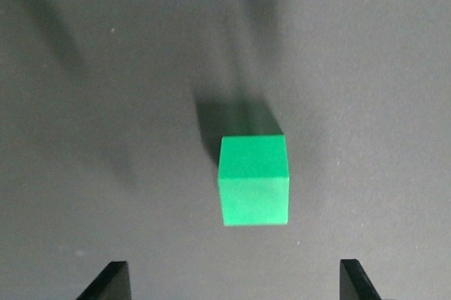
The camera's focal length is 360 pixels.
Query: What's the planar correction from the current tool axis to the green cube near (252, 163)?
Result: right by 0.7 cm / up by 5.3 cm
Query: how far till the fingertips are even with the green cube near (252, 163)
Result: 2.4 cm
